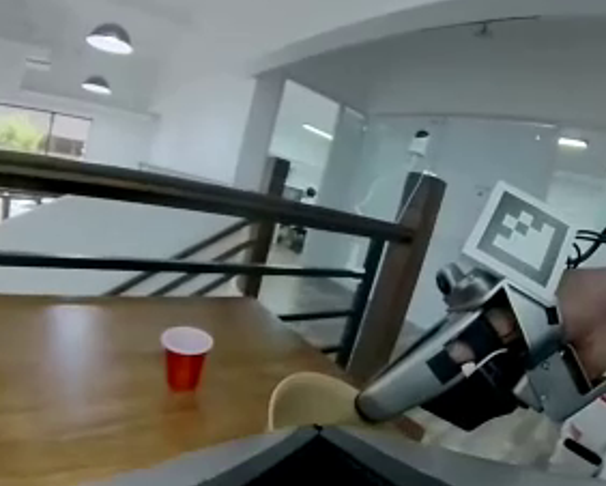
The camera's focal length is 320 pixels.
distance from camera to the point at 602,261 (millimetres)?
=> 2093 mm
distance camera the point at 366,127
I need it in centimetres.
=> 429.6 cm
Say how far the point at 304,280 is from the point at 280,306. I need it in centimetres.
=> 107.8 cm
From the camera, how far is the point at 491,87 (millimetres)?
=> 2836 mm
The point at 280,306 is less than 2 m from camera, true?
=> no
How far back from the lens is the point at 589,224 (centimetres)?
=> 220.7 cm
